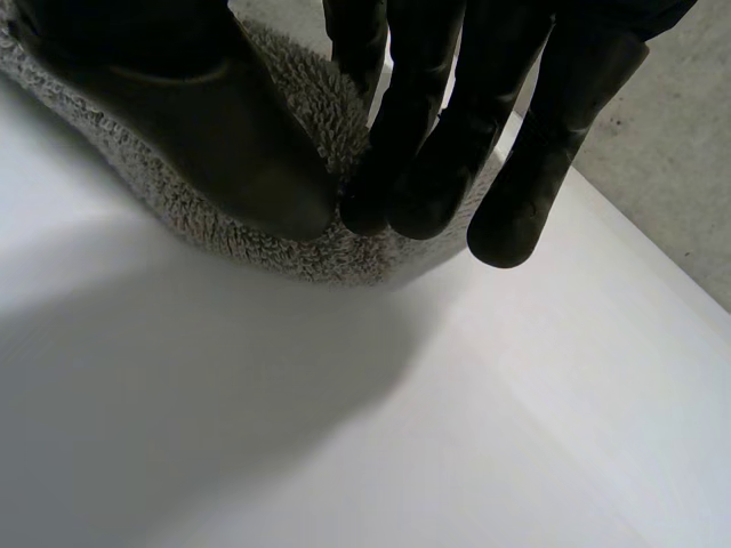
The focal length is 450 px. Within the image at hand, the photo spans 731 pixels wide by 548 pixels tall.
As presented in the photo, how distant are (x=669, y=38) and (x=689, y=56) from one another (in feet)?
0.105

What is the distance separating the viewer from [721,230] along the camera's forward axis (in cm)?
55.9

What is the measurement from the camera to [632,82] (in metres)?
0.569

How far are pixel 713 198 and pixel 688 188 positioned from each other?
29 millimetres

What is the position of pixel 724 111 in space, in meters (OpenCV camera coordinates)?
(0.431, -0.189, 0.528)

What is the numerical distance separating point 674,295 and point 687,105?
0.855 feet

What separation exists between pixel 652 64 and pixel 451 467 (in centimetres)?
62.0

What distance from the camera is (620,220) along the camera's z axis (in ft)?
1.872

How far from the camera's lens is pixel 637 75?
56.5cm

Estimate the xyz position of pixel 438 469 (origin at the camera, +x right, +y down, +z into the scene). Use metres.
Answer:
(0.023, 0.060, 0.135)

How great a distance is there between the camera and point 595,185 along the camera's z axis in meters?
0.621

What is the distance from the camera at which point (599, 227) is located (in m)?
0.465

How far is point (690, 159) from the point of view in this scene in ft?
1.831

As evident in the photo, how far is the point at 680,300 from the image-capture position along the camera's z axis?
0.441 meters

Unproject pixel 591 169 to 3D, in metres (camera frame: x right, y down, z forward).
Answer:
(0.319, -0.140, 0.621)

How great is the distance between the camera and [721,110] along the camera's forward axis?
0.530 m
